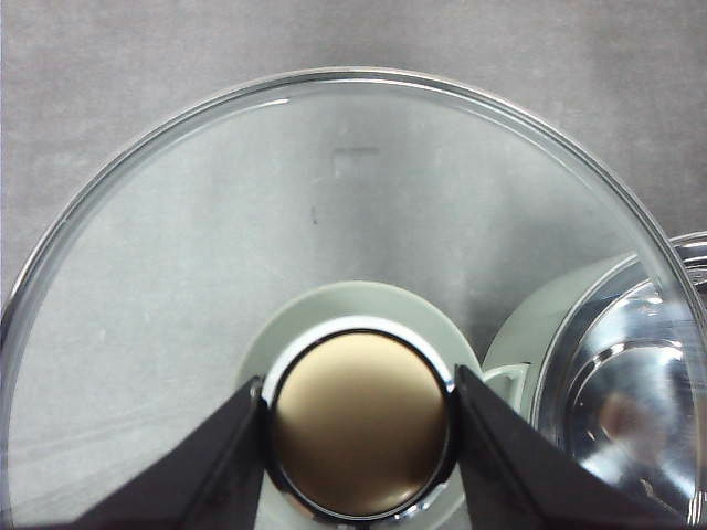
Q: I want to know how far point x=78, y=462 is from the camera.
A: 379mm
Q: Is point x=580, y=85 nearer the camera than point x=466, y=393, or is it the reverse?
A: Point x=466, y=393
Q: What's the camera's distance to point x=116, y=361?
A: 396mm
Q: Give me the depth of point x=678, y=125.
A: 442mm
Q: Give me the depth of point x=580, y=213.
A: 426mm
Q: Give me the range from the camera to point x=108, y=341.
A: 400mm
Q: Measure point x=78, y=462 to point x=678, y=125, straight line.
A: 564mm
